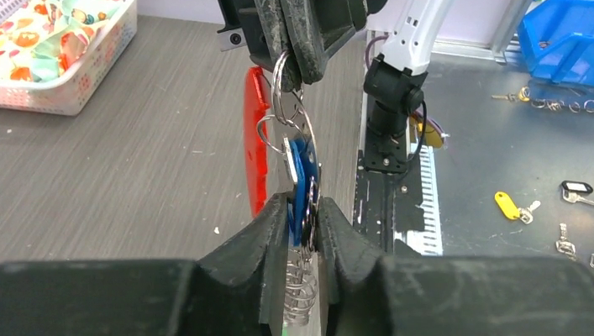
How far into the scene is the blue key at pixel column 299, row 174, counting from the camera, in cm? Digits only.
12.9
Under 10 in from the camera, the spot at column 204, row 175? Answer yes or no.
No.
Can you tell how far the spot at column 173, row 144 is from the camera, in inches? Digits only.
24.3
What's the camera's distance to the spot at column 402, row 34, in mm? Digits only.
492
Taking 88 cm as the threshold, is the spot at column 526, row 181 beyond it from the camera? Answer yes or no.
No.
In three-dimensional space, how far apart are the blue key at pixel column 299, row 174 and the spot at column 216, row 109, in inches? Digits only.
22.4
